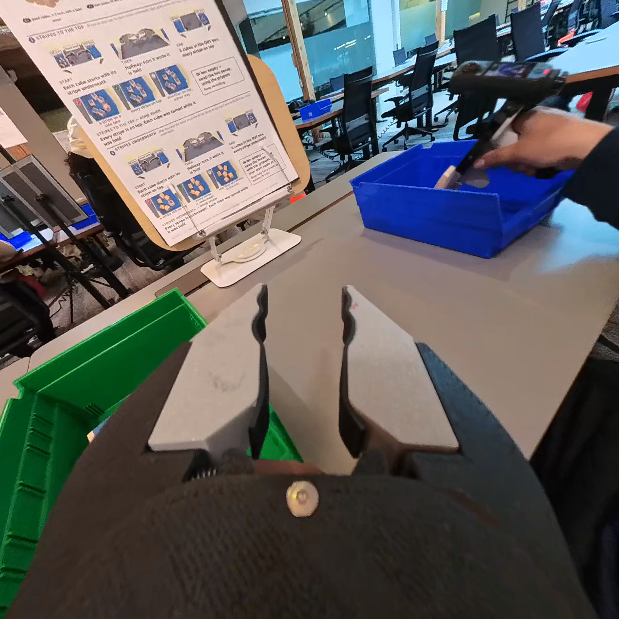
Q1. How far off is the grey table at x=470, y=303 from whoever took this picture?
A1. 34.8 cm

Q2. What's the depth of the blue bin at x=432, y=213 in this frame?
A2. 42.6 cm

Q3. How much farther from the viewer is the white stand at x=252, y=255 than point x=464, y=250?
A3. 20.0 cm

Q4. what is distance of point x=44, y=72 to the camera
A4. 35.6 cm

Q5. Where along the depth axis is the green bin at x=100, y=365, counting from the camera?
A5. 35.4 cm

Q6. I want the one farther from the camera, point x=247, y=246 or point x=35, y=100.
A6. point x=35, y=100

Q7. Give me the depth of point x=583, y=470.
A7. 29.9 cm

Q8. How far away does point x=140, y=344 sit from the point where this was shot?
A8. 37.5 cm

